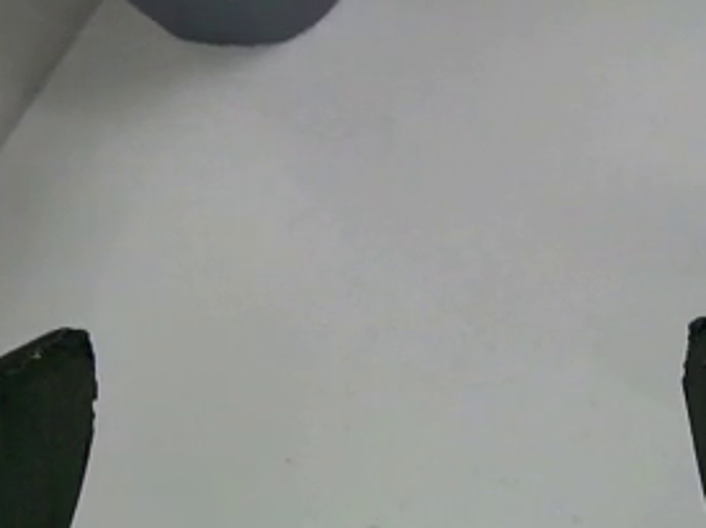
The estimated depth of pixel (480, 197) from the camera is 55.9 centimetres.
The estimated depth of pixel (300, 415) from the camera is 56.0 centimetres.
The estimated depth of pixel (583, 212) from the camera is 51.6 centimetres.
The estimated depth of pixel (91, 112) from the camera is 82.8 centimetres.
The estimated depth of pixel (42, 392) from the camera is 13.2 centimetres.
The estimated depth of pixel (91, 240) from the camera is 74.5 centimetres.
